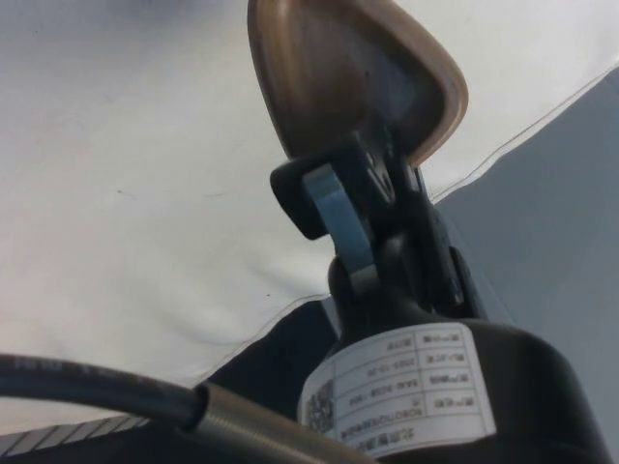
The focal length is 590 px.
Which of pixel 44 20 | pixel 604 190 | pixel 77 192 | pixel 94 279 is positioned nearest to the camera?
pixel 44 20

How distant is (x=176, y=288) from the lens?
55.6 centimetres

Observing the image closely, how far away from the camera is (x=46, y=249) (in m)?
0.415

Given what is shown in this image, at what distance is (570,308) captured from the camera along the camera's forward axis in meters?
1.174

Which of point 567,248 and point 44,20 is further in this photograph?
point 567,248

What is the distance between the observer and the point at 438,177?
572mm

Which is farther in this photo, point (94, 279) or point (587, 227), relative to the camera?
point (587, 227)

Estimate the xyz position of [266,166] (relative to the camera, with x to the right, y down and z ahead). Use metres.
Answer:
(-0.033, -0.056, 0.436)

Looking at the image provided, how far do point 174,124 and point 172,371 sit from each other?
0.500m

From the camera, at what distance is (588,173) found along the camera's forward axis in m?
1.137

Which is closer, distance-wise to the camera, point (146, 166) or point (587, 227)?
point (146, 166)

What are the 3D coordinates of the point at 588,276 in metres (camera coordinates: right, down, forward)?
(0.537, 0.067, 1.150)

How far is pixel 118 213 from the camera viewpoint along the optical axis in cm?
41.1

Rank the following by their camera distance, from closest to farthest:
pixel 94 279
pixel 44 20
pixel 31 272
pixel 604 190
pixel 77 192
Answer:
pixel 44 20, pixel 77 192, pixel 31 272, pixel 94 279, pixel 604 190

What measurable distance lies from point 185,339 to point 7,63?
18.20 inches

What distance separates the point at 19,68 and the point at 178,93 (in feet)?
0.271

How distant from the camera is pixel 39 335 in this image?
20.72 inches

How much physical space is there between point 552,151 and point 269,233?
839 mm

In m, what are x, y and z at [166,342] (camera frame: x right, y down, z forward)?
(-0.165, 0.114, 0.672)

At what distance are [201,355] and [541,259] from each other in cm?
75.5

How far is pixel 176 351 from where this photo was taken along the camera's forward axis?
71.1 centimetres

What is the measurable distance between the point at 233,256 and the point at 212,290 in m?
0.065

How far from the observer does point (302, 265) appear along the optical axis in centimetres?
63.3
